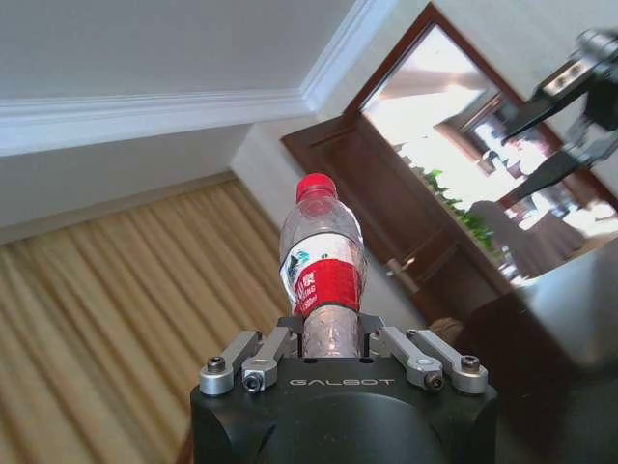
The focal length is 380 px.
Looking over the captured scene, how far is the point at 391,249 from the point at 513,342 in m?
1.682

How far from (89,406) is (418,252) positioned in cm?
198.9

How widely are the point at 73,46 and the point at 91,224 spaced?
1172 millimetres

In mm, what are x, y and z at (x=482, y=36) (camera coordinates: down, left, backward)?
(-1211, -1041, -2279)

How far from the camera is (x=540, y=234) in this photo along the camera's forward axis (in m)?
2.229

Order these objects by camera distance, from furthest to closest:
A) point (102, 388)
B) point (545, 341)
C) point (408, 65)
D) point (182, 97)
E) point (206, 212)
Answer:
point (206, 212) → point (408, 65) → point (182, 97) → point (102, 388) → point (545, 341)

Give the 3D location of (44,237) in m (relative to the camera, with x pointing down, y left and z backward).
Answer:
(0.004, 1.559, -2.216)

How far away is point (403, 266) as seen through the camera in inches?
90.12

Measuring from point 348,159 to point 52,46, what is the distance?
1682 millimetres

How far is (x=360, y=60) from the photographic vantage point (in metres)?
2.777

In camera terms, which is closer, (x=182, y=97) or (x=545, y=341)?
(x=545, y=341)

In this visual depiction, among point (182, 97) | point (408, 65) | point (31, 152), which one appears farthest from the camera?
point (408, 65)

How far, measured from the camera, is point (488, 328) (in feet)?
2.603

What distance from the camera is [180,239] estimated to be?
107.34 inches

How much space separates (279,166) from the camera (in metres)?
2.534

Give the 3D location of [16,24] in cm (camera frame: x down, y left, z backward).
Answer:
(-78.2, 108.3, -139.8)

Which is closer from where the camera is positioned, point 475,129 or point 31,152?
point 31,152

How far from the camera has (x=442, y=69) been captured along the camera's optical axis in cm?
250.8

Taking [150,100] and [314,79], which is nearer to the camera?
[150,100]

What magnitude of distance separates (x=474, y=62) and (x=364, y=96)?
786 mm

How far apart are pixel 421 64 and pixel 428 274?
1.424 metres

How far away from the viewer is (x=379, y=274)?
232.3cm

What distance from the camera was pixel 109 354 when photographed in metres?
2.055
